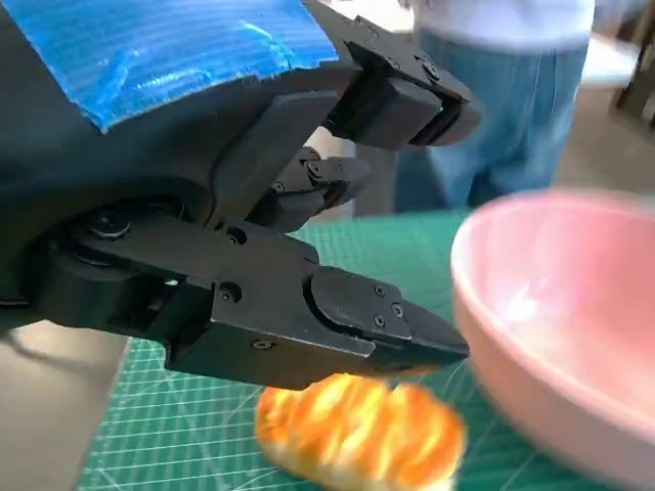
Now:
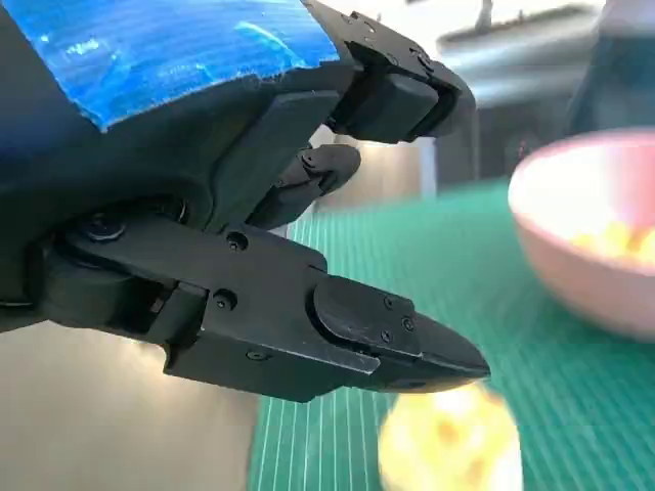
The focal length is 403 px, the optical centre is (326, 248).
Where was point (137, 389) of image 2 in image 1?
out of view
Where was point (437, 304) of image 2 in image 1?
hidden
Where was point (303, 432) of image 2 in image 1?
out of view
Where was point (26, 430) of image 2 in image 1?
out of view
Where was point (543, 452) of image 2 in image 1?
out of view
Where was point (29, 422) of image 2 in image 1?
out of view
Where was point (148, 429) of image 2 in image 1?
out of view
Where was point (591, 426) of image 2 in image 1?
out of view
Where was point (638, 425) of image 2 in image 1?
out of view
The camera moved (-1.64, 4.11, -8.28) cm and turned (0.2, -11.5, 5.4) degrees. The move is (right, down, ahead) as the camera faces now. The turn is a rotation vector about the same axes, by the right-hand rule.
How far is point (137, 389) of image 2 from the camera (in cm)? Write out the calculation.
In image 1: out of view, so can't triangulate
Estimated depth ≈ 32.7 cm
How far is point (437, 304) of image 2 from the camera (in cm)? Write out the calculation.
In image 1: hidden, so can't triangulate
Estimated depth ≈ 34.3 cm
